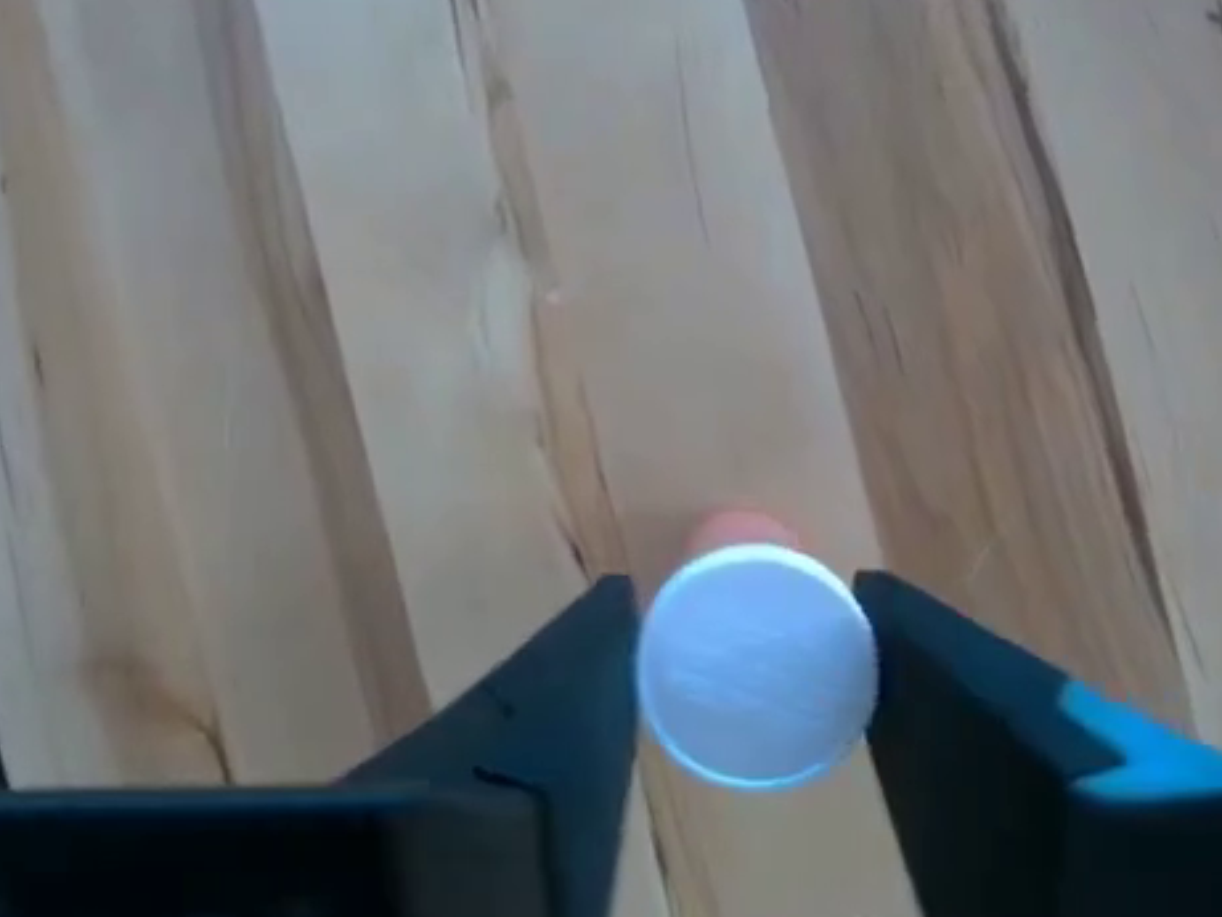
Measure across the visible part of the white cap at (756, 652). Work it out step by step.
Real size ≈ 2.6 cm
Edge pixels: (756, 544), (756, 788)
Size in the image = 788 - 544 = 244 px
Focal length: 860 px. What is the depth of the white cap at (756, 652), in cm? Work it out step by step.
Depth = focal length · real size / size in the image = 860 · 2.6 / 244 = 9.2 cm
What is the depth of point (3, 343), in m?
0.176
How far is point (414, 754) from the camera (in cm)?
6.2
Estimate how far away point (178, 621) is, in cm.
17.4
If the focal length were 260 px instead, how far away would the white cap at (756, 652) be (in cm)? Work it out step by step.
Depth = focal length · real size / size in the image = 260 · 2.6 / 244 = 2.8 cm
